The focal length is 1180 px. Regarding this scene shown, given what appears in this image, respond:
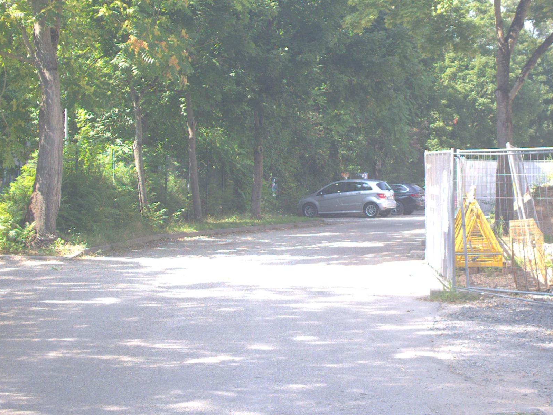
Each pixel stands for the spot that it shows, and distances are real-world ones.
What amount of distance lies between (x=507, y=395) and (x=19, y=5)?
16.4m

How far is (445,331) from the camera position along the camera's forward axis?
1282 cm

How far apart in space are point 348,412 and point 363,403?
338 mm

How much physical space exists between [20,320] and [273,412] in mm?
5605

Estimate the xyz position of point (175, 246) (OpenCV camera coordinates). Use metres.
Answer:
(-2.20, 0.85, 25.71)

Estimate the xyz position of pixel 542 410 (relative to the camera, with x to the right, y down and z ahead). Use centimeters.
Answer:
(194, 147, 864)

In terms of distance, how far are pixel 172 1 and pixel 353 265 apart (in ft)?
28.7

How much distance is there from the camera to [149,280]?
18.5 metres

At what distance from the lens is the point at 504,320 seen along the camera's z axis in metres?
13.6

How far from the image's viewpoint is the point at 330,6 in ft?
118

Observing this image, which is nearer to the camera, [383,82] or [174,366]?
[174,366]

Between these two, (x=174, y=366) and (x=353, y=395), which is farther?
(x=174, y=366)

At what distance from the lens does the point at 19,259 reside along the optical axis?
71.9ft

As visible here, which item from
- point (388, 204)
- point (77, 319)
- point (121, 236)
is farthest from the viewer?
point (388, 204)

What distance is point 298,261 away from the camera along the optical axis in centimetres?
2234

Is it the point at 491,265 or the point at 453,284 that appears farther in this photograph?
the point at 453,284

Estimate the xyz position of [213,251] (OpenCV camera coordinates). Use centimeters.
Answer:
(-131, 90, 2457)

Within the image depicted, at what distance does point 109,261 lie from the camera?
21949 mm

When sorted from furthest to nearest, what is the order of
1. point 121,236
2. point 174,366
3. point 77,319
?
point 121,236 → point 77,319 → point 174,366

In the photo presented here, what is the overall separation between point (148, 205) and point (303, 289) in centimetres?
1150

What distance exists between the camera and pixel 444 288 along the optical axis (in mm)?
17584

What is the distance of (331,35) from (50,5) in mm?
12616

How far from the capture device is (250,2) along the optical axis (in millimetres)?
26695
